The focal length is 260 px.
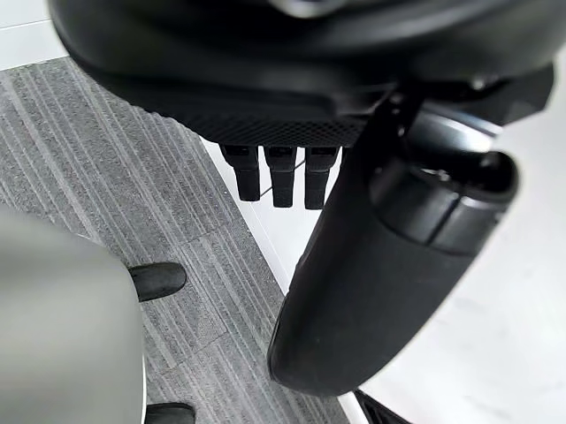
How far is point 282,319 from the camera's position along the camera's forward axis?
2.59 inches

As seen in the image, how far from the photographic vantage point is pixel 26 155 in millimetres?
462

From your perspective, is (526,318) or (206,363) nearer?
(526,318)

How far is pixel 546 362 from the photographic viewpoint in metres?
0.181

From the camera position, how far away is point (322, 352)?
0.061 meters

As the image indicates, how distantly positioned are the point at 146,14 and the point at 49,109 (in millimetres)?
649

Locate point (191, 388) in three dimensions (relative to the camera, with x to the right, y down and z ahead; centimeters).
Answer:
(-20.7, 32.3, 52.0)

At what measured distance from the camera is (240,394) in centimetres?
55.4

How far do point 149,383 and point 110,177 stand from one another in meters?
0.399

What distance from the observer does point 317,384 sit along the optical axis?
0.220ft

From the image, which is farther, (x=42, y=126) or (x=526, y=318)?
(x=42, y=126)

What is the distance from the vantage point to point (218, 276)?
56.7 cm

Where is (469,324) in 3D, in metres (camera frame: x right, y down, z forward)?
(0.144, 0.084, 0.221)

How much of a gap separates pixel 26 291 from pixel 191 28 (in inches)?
6.26

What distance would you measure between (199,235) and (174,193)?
0.329 ft

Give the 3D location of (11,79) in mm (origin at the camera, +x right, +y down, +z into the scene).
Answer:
(-518, -264, 462)

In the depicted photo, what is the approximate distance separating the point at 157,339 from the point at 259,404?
0.256 m

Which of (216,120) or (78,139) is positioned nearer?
(216,120)

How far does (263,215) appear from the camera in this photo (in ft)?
1.643

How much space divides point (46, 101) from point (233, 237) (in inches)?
16.79

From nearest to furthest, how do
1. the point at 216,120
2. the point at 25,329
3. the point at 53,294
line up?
the point at 216,120 → the point at 25,329 → the point at 53,294

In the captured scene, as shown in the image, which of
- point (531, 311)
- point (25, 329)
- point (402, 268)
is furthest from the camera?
point (531, 311)

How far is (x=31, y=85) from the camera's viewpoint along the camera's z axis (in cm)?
47.5
